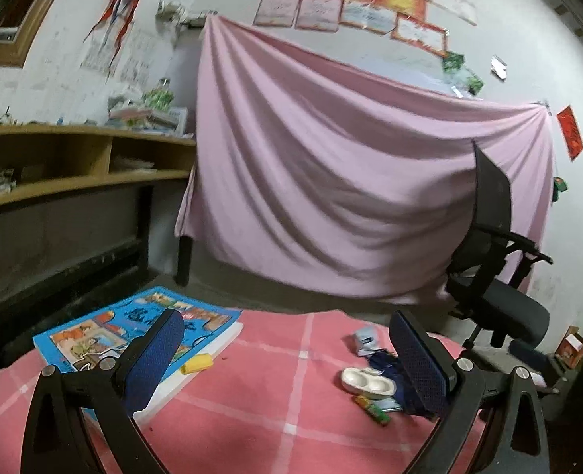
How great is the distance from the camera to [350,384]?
0.652 ft

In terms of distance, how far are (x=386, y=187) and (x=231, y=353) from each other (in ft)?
2.81

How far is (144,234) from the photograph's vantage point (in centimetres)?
113.1

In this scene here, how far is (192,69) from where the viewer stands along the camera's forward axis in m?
0.91

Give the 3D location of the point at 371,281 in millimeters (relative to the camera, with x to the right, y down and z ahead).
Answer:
(341, 188, 988)

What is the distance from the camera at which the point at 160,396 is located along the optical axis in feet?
0.44

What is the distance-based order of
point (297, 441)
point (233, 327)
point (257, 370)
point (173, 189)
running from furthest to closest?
1. point (173, 189)
2. point (233, 327)
3. point (257, 370)
4. point (297, 441)

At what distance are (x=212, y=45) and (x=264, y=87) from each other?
346 mm

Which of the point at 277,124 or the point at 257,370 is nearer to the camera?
the point at 257,370

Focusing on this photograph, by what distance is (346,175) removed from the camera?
0.89m

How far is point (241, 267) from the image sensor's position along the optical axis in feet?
3.22

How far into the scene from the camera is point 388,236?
94.3cm

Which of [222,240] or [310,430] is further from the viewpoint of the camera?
[222,240]

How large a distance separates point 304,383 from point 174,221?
1.11 metres

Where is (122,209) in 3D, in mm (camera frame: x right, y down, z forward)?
(-819, -139, 982)

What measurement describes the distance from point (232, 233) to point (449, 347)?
843 millimetres

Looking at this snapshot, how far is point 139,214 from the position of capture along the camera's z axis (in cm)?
110.6

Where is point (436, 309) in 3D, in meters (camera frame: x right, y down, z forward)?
(0.753, 0.370, 1.061)

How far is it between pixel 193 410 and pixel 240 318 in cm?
15.0

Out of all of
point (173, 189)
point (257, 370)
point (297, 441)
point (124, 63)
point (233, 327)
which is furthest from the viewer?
point (173, 189)

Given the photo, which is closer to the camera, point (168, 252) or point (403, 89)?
point (403, 89)

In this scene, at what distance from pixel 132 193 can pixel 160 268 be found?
1.437 feet

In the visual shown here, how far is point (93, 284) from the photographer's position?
2.672 ft
